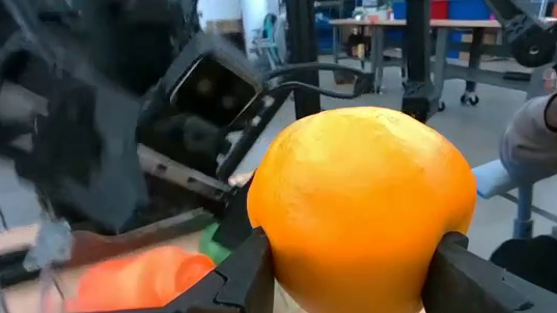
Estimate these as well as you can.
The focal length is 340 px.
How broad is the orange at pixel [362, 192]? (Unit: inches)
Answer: From the image, the width of the orange at pixel [362, 192] is estimated at 2.2 in.
